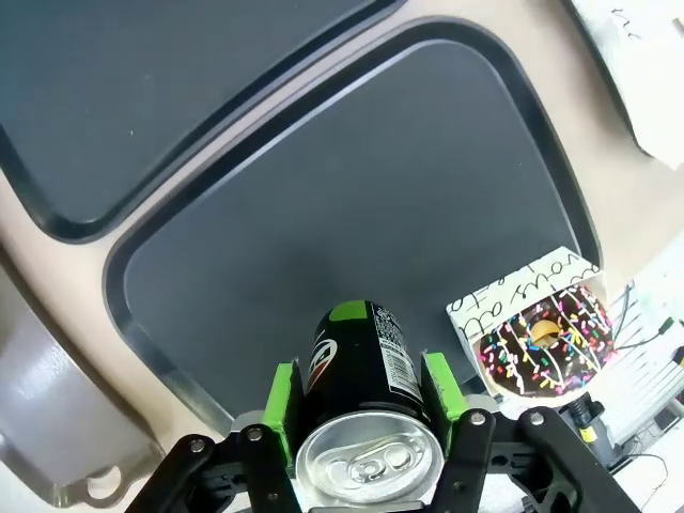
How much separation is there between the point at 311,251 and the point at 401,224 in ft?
0.205

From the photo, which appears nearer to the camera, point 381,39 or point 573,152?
point 381,39

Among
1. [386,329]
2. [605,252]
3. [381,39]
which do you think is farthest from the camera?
[605,252]

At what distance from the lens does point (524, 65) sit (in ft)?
0.730

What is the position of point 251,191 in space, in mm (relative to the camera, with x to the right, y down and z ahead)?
(-58, -45, 243)

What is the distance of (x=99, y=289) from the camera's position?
25.9 centimetres

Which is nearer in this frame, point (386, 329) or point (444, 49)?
point (386, 329)

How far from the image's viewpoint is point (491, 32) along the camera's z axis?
0.212 m

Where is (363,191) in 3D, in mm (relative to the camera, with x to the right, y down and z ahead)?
(14, -45, 247)

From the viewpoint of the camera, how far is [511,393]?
218 mm

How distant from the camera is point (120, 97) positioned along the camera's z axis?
21.4 centimetres

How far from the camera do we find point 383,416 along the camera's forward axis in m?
0.106

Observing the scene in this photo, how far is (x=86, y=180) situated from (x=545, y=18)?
0.348 m

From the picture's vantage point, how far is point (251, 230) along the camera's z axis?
25.1 cm

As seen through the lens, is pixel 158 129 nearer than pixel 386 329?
No

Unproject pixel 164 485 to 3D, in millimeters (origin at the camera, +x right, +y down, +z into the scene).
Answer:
(-46, 58, 81)

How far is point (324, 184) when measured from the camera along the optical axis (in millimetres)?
244

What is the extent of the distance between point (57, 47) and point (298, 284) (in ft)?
0.845

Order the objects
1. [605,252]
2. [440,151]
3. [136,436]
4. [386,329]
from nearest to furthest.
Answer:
[386,329] → [440,151] → [605,252] → [136,436]

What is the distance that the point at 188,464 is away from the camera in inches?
3.52

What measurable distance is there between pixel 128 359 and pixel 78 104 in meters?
0.204

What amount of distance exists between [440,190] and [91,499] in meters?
0.489

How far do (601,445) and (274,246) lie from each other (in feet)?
2.130
